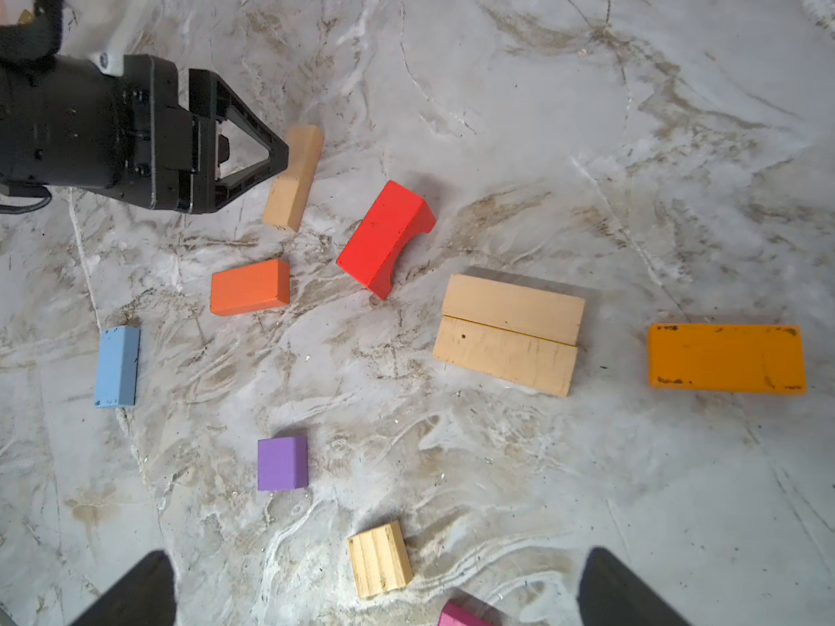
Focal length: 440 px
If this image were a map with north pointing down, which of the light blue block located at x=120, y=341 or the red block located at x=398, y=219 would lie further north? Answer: the light blue block
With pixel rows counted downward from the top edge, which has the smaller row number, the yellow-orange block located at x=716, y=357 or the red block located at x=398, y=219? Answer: the red block
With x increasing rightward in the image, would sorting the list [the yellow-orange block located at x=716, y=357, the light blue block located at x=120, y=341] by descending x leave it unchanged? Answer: yes
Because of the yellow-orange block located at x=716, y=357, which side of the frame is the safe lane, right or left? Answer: left
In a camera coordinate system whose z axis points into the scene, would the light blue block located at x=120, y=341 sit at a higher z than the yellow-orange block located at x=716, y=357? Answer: yes
